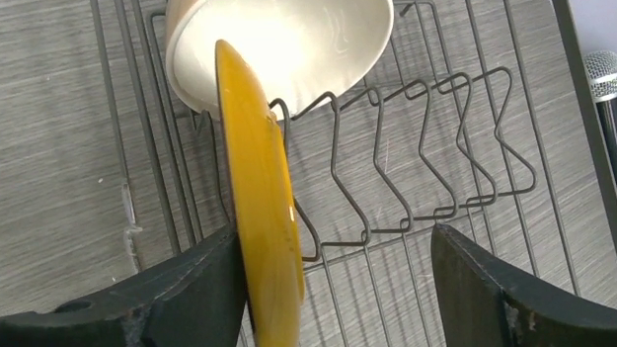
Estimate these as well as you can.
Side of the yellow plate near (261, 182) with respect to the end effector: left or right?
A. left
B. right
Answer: A
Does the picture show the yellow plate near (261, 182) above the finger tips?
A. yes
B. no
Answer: A
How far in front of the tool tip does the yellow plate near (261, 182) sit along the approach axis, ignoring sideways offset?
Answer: 5 millimeters
